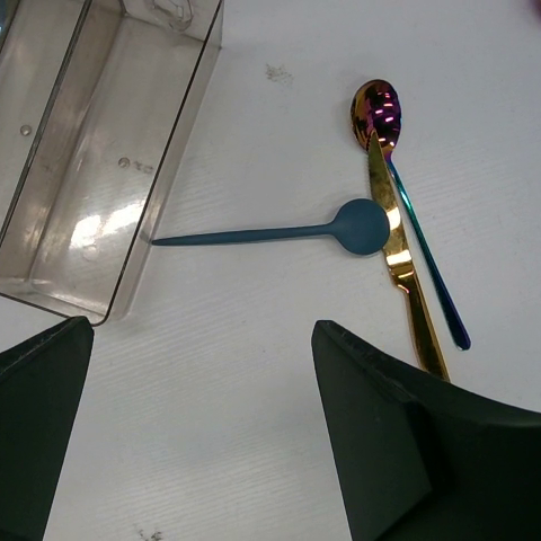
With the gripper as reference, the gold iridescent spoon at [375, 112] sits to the right.
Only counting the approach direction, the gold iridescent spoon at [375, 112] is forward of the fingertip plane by 20 centimeters.
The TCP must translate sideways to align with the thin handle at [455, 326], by 18 centimeters to the right.
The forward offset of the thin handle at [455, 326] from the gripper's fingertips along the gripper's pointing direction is 10 centimeters.
